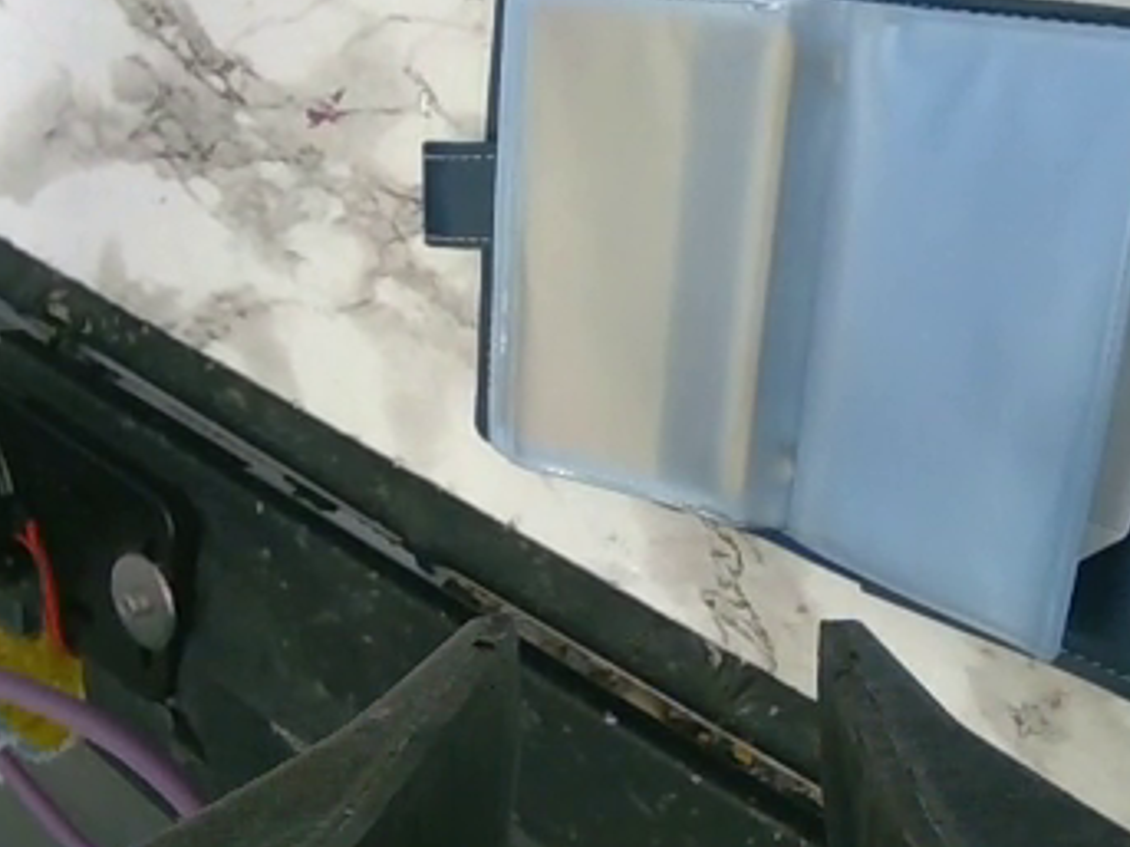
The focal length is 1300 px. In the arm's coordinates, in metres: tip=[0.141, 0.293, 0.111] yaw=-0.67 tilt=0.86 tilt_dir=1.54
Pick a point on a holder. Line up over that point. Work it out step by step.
Holder: pixel (871, 314)
Spot straight below the gripper: (944, 519)
Gap right in the image ≈ -0.017 m
Gap up in the image ≈ 0.031 m
Image right, in the arm's axes = (cos(yaw), sin(yaw)) = (cos(-0.67), sin(-0.67)) = (0.784, -0.621)
Image up, in the arm's axes = (-sin(yaw), cos(yaw)) = (0.621, 0.784)
Move = gap right · image right + gap up · image up = -0.017 · (0.784, -0.621) + 0.031 · (0.621, 0.784) = (0.006, 0.035) m
Goal = tip + move = (0.141, 0.293) + (0.006, 0.035) = (0.147, 0.328) m
Distance to move = √(0.006² + 0.035²) = 0.036 m
Already lined up (within 0.02 m)? 0.036 ≥ 0.02, so no
